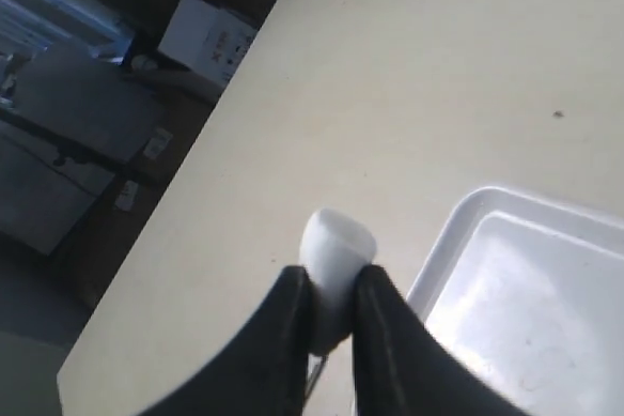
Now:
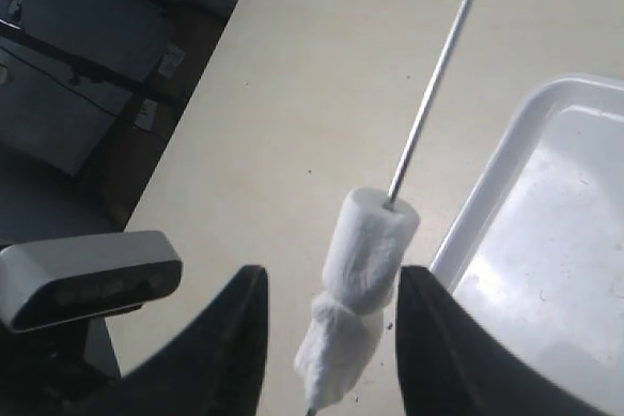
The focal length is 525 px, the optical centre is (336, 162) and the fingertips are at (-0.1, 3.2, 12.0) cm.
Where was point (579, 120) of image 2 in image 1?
[500, 224]
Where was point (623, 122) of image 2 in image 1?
[534, 228]
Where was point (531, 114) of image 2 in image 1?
[462, 217]
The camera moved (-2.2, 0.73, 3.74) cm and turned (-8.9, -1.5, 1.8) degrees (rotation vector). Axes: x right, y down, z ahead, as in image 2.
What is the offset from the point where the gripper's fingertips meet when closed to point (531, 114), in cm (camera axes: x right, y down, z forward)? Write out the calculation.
Same point in image 1: (462, 217)
Lens distortion: small
With the camera's turn undone = (462, 217) rotated by (8.9, 1.5, -1.8) degrees = (477, 131)
Parallax in x = 477 - 531 = -54 px
Pixels from centre = 477 - 336 = 141 px
Depth = (focal length * move right - pixels from centre * move ahead) / parallax = (525 * (-2.2) - 141 * 3.74) / (-54) = (-1155 - 527.34) / (-54) = -1682.34 / (-54) = 31.2 cm
Right of the camera = (x - centre x) * depth / focal length = (531 - 336) * 31.2 / 525 = 11.6 cm
Down from the camera = (y - centre y) * depth / focal length = (114 - 162) * 31.2 / 525 = -2.9 cm
From the fingertips = (right, down, depth) - fingertips = (11.6, -2.9, 31.2) - (-0.1, 3.2, 12.0) = (11.7, -6.1, 19.2) cm
Is that point where the fingertips would close? no
